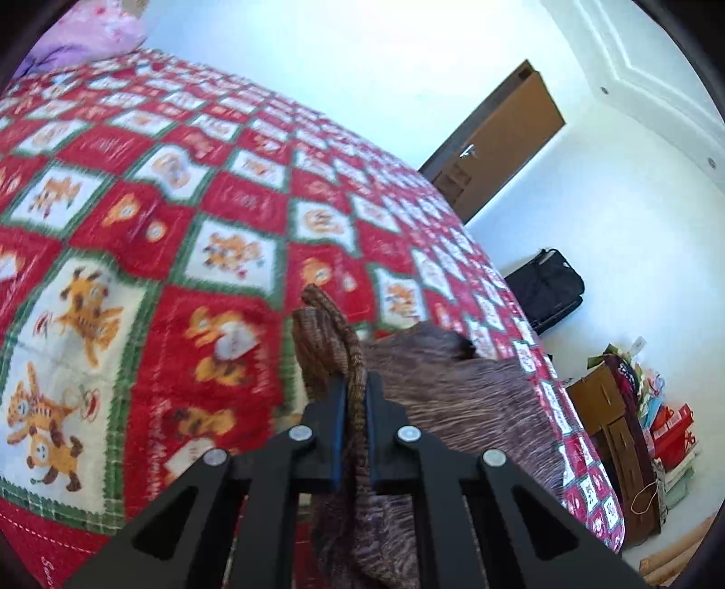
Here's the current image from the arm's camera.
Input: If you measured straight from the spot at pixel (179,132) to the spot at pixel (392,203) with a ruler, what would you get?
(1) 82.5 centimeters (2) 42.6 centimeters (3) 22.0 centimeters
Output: 2
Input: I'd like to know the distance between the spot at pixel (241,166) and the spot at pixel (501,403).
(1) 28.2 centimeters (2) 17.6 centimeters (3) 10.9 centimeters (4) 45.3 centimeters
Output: 4
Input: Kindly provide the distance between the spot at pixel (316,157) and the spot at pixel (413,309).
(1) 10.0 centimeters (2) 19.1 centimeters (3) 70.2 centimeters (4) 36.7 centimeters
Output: 4
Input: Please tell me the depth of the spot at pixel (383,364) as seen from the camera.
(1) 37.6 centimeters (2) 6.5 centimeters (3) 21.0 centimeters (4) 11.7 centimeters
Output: 3
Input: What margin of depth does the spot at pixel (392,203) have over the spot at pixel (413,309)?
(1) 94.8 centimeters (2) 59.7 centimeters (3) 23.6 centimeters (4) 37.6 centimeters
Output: 3
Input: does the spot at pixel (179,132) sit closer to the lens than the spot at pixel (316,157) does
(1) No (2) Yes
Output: 2
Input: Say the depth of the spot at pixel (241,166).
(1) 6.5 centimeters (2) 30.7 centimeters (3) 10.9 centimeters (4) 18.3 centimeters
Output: 2
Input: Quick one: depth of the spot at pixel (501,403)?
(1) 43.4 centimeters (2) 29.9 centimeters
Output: 2
